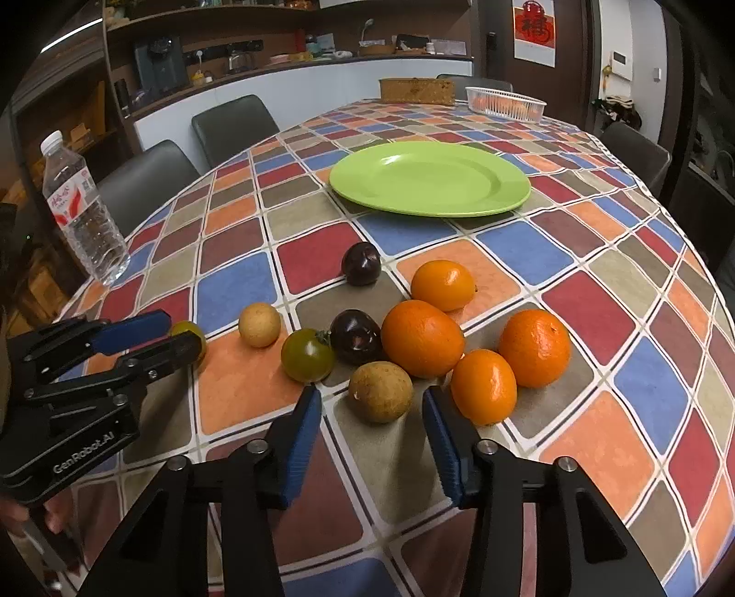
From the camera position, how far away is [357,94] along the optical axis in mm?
1595

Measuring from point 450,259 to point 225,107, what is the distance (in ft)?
3.85

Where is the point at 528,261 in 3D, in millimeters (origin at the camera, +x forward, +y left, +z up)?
(195, -123, 43)

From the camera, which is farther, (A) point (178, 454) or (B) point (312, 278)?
(B) point (312, 278)

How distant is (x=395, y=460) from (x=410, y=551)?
4.5 cm

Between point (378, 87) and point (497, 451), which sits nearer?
point (497, 451)

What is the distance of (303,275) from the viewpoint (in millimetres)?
204

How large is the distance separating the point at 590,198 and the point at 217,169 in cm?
65.2

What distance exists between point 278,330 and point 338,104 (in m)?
2.03

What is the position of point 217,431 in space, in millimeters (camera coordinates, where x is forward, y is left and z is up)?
(130, 85, -63)

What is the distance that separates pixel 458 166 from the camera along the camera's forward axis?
308mm

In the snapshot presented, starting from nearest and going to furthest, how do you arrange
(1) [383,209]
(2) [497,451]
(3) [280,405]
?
1. (2) [497,451]
2. (3) [280,405]
3. (1) [383,209]

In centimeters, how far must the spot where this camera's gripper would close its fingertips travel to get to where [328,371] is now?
2.6

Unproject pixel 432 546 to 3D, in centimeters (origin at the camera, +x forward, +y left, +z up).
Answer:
(8.9, -2.6, -9.8)

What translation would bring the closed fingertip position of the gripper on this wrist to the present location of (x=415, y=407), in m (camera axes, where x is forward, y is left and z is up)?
(0.004, -0.020, -0.008)

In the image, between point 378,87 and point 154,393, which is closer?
point 154,393

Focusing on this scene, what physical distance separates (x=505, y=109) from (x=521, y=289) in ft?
2.55

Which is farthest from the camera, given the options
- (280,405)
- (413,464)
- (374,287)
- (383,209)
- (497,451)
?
(383,209)

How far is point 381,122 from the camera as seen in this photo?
536 millimetres

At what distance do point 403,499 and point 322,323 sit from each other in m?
0.11

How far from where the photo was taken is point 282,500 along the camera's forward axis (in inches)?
2.44

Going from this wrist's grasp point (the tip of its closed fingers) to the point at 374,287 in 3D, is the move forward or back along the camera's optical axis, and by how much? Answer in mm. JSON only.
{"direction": "forward", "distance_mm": 59}

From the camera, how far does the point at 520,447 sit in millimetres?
112

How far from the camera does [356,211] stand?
0.850ft

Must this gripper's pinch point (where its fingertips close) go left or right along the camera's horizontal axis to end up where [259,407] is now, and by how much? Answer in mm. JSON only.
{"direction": "left", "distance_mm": 62}

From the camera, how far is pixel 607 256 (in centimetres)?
19.6

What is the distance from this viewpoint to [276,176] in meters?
0.36
